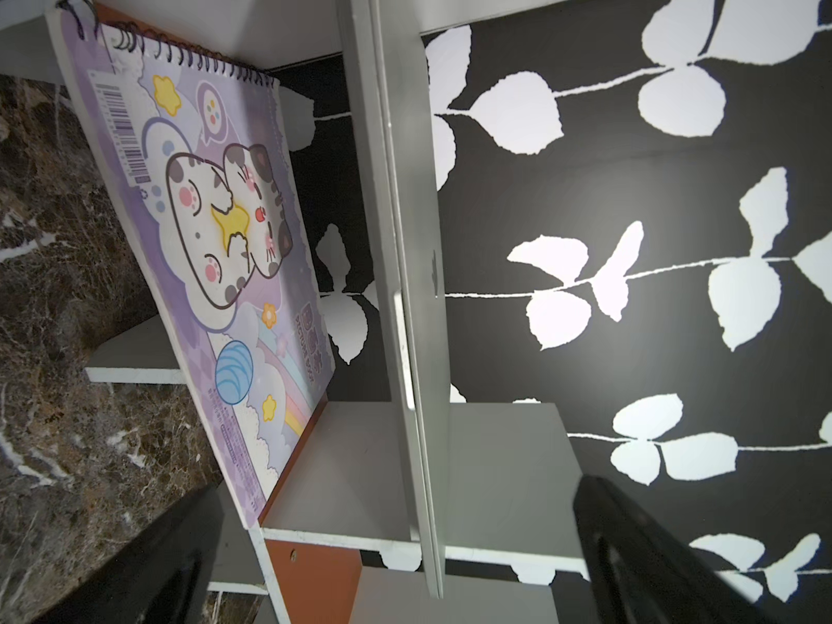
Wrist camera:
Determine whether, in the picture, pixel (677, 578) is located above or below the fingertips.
Below.
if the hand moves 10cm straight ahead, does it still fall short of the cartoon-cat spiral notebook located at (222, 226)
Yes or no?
Yes.
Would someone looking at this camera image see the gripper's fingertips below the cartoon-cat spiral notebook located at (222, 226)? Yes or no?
Yes.
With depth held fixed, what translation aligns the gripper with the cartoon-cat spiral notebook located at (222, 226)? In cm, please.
11.1cm to the left, 2.4cm up.
